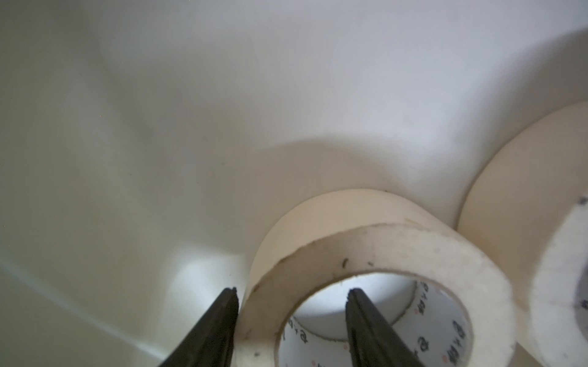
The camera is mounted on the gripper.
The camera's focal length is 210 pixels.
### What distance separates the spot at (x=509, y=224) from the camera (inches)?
3.3 inches.

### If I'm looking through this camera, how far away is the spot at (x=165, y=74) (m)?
0.085 metres.

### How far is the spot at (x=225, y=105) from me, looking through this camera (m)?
0.089 metres.

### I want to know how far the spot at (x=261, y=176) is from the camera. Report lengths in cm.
9.9 centimetres.

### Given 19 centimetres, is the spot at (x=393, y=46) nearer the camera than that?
Yes.

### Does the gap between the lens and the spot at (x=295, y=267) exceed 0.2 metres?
No.

